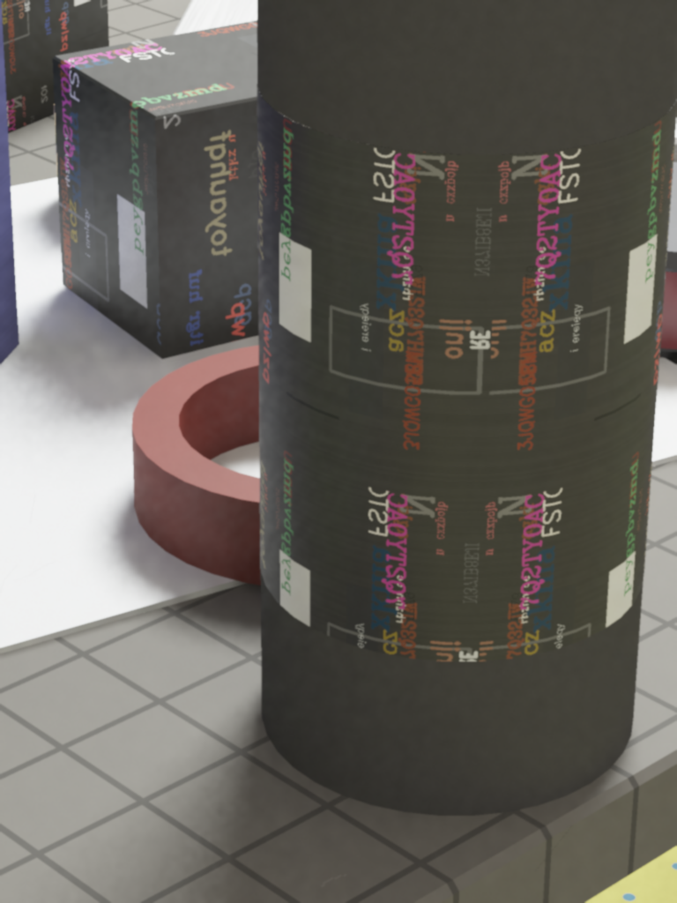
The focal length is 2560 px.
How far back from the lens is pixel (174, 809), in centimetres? 56.7 cm
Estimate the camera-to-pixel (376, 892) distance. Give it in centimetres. 54.1 cm
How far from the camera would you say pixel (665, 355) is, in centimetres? 77.7 cm
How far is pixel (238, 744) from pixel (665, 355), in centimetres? 24.3 cm
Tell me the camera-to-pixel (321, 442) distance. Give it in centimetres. 53.8 cm
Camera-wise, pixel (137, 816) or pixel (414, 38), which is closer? Pixel (414, 38)
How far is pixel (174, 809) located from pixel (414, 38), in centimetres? 18.5 cm
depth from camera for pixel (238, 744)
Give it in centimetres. 59.1 cm
